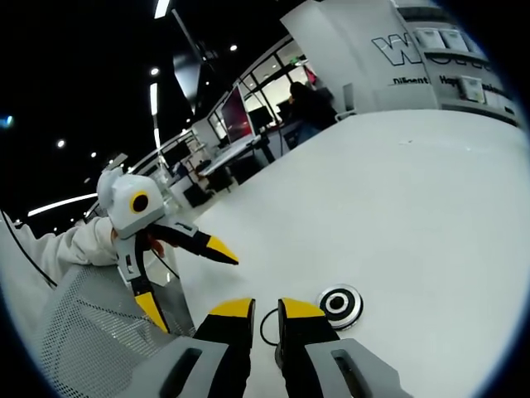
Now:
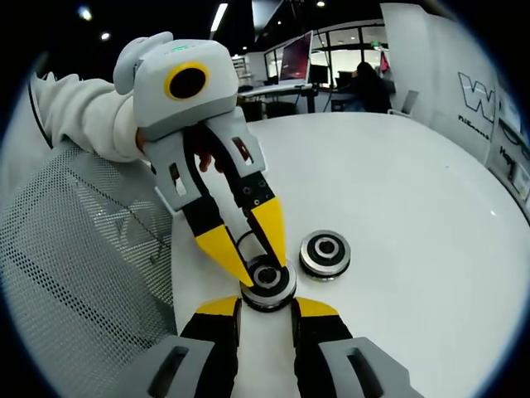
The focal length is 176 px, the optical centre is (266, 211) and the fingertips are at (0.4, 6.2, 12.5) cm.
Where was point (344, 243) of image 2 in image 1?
[349, 289]
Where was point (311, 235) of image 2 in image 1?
[319, 298]
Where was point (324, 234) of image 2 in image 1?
[329, 291]
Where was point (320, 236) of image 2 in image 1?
[326, 296]
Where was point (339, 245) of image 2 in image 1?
[346, 294]
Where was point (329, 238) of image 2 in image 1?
[335, 293]
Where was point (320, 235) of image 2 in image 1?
[326, 295]
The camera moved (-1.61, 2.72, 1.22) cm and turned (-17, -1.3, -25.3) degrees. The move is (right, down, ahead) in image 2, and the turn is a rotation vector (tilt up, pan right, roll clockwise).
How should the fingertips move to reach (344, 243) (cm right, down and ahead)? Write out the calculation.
In image 1: (349, 289)
Lens distortion: noticeable, but triangulation still works here
Without the rotation = (349, 289) rotated by (17, 1.3, 25.3) degrees = (318, 259)
Disparity in x = 318 − 344 = -26 px
Pixels from centre = 318 − 266 = 52 px
Depth = (focal length × move right − pixels from centre × move ahead) ÷ disparity = (176 × (-1.61) − 52 × 1.22) ÷ (-26) = (-283.36 − 63.44) ÷ (-26) = -346.8 ÷ (-26) = 13.3 cm
Right of the camera ≈ 6.3 cm
Down from the camera ≈ 2.6 cm
Offset = (right, down, depth) − fingertips = (6.3, 2.6, 13.3) − (0.4, 6.2, 12.5) = (5.9, -3.6, 0.8) cm
Between the fingers? no
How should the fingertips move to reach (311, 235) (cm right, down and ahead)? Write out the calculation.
In image 1: (319, 298)
Lens distortion: noticeable, but triangulation still works here
Without the rotation = (319, 298) rotated by (17, 1.3, 25.3) degrees = (290, 255)
Disparity in x = 290 − 311 = -21 px
Pixels from centre = 290 − 266 = 24 px
Depth = (focal length × move right − pixels from centre × move ahead) ÷ disparity = (176 × (-1.61) − 24 × 1.22) ÷ (-21) = (-283.36 − 29.28) ÷ (-21) = -312.64 ÷ (-21) = 14.9 cm
Right of the camera = (x − centre x) × depth ÷ focal length = (311 − 266) × 14.9 ÷ 176 = 3.8 cm
Down from the camera = (y − centre y) × depth ÷ focal length = (235 − 211) × 14.9 ÷ 176 = 2.0 cm
Offset = (right, down, depth) − fingertips = (3.8, 2.0, 14.9) − (0.4, 6.2, 12.5) = (3.4, -4.2, 2.4) cm
Between the fingers? no
